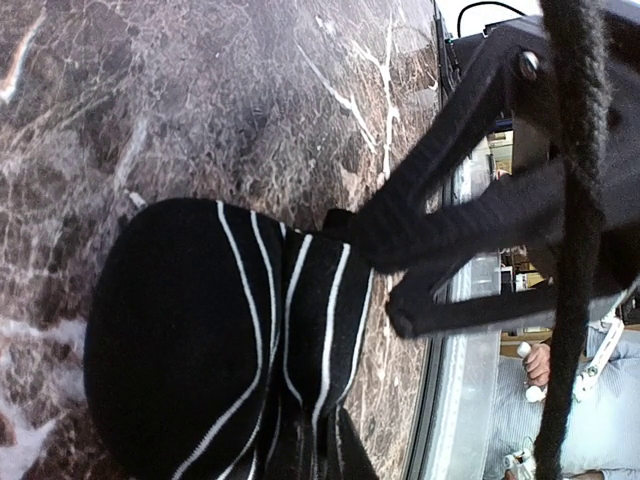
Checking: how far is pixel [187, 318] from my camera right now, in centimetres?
Maybe 7.0 centimeters.
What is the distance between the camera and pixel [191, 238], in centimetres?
About 7.4 centimeters from the camera.
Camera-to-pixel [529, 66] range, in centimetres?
Around 6.8 centimeters.
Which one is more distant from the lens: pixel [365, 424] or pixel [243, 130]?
The farther one is pixel [365, 424].
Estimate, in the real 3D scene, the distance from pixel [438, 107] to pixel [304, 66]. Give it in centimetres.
25.3 centimeters or so.
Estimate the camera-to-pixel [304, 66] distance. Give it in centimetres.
It's about 12.5 centimeters away.
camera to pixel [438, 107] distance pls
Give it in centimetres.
It's roughly 32.7 centimeters from the lens.
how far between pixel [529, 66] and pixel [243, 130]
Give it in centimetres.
~8.1 centimeters
